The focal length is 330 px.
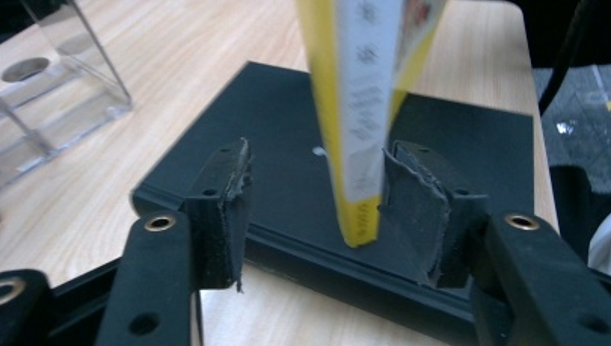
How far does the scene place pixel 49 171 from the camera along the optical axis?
257 millimetres

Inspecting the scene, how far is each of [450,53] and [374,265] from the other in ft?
0.862

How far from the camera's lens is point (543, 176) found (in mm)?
227

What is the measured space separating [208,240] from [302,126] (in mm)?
149

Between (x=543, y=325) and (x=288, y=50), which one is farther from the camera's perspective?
(x=288, y=50)

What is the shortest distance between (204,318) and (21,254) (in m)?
0.138

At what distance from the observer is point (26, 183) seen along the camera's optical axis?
0.251 meters

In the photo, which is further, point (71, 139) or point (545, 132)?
point (545, 132)

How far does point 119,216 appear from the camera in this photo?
226 mm

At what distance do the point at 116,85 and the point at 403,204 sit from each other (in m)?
0.286

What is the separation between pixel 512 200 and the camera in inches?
6.82

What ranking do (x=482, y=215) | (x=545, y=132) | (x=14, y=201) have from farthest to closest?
(x=545, y=132), (x=14, y=201), (x=482, y=215)

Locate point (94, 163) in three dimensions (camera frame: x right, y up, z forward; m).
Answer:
(-0.171, 0.007, 0.260)

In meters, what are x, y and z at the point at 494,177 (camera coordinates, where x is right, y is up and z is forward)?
(0.105, -0.003, 0.183)

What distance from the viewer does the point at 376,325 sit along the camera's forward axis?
0.171 meters

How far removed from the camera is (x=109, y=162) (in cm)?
26.0

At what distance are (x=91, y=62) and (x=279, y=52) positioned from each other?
0.588 feet

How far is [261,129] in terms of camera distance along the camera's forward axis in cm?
21.9

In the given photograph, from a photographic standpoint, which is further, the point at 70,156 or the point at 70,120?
the point at 70,120

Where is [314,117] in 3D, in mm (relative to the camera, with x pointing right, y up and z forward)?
(6, 38, 223)

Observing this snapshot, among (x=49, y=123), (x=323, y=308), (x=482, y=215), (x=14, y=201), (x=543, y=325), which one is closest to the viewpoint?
(x=543, y=325)

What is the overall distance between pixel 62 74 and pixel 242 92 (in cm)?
24.1

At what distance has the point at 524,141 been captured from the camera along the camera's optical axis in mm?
199
